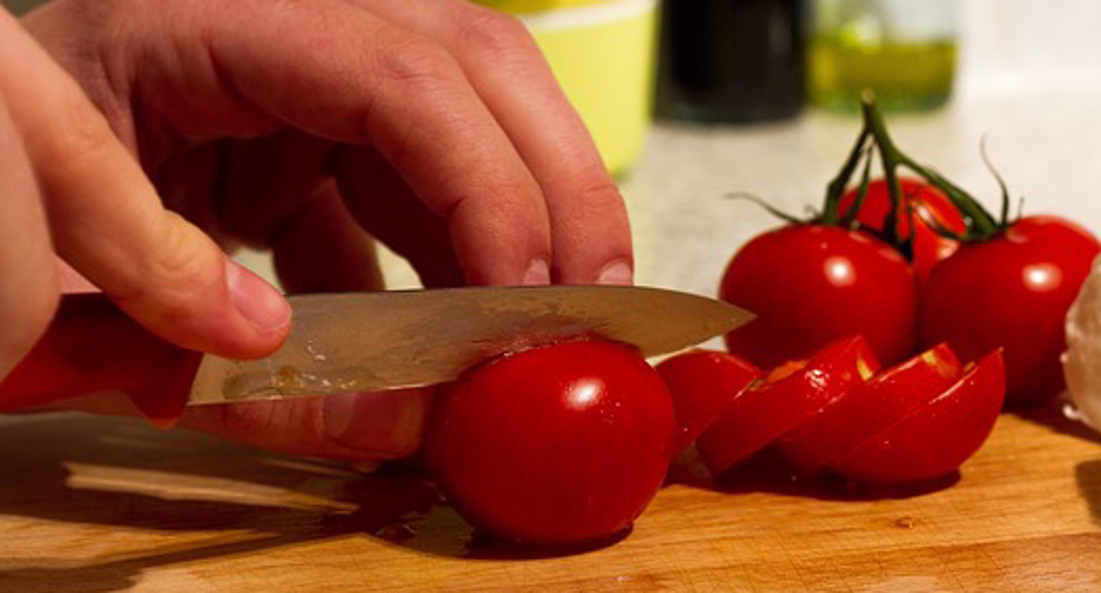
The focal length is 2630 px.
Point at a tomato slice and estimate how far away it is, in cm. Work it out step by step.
Location: (870, 409)
Opposite edges: (788, 459), (954, 356)
Size in the image = √((954 - 788)² + (459 - 356)²) = 195 px
Physical size ≈ 4.2 cm
Depth = focal length · physical size / size in the image = 2630 · 4.2 / 195 = 56.6 cm
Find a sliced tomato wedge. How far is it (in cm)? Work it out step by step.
Location: (784, 402)
Opposite edges: (702, 457), (868, 348)
Size in the image = √((868 - 702)² + (457 - 348)²) = 199 px
Physical size ≈ 4.3 cm
Depth = focal length · physical size / size in the image = 2630 · 4.3 / 199 = 56.8 cm
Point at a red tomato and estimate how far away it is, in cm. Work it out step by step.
Location: (553, 442)
Opposite edges: (427, 463), (673, 421)
Size in the image = √((673 - 427)² + (463 - 421)²) = 250 px
Physical size ≈ 5.1 cm
Depth = focal length · physical size / size in the image = 2630 · 5.1 / 250 = 53.7 cm
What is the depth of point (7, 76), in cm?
44.0
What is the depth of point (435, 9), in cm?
59.2
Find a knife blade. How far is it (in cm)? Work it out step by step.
Location: (450, 333)
Opposite edges: (198, 371), (744, 312)
Size in the image = √((744 - 198)² + (371 - 312)²) = 549 px
Physical size ≈ 11.3 cm
Depth = focal length · physical size / size in the image = 2630 · 11.3 / 549 = 54.1 cm
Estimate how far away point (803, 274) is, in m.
0.612
